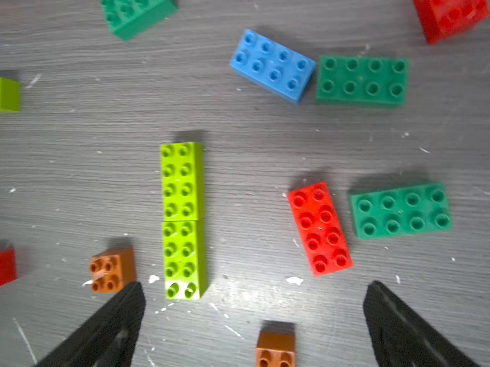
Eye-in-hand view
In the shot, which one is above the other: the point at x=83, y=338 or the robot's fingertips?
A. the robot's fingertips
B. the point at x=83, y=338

A.

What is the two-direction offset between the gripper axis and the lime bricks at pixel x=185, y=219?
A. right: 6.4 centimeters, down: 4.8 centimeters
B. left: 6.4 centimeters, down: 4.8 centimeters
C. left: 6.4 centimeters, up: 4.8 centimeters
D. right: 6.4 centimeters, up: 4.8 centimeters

B.

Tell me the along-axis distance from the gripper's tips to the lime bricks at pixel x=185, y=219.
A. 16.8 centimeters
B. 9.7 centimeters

B.

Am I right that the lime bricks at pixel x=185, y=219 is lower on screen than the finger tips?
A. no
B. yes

A.

